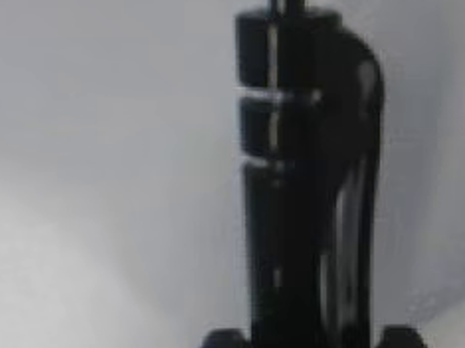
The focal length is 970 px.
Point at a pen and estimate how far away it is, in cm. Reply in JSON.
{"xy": [307, 74], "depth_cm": 10.2}
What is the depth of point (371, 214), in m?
0.113
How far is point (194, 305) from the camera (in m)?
0.133
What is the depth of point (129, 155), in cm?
12.8
